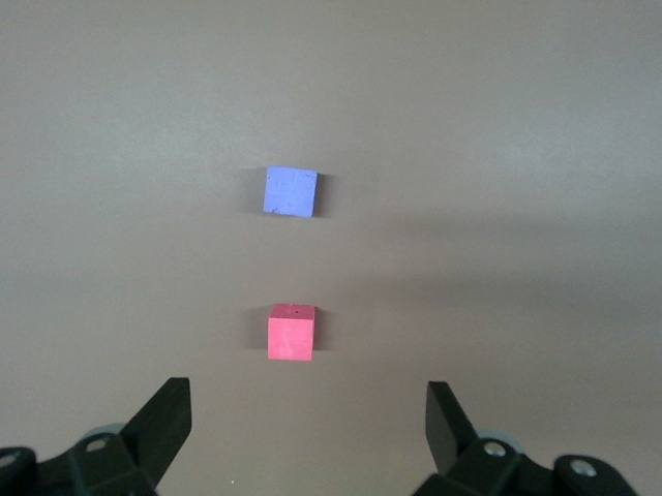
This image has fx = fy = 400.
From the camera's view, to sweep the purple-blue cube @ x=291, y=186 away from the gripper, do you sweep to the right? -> no
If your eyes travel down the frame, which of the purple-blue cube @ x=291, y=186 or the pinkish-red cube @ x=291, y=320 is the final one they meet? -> the pinkish-red cube
